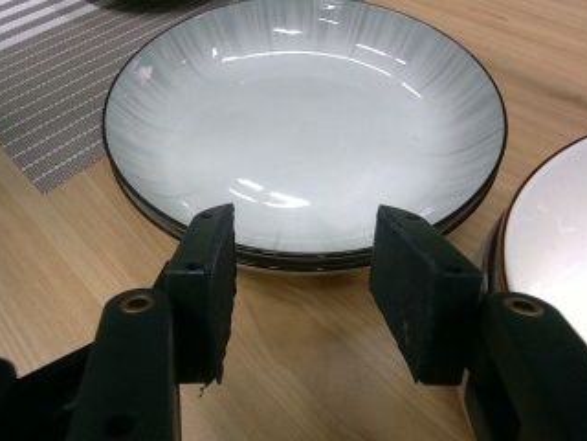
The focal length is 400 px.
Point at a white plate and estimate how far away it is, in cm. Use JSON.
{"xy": [307, 111], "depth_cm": 21.8}
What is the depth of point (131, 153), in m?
0.175
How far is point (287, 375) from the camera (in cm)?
14.7
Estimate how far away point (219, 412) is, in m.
0.140
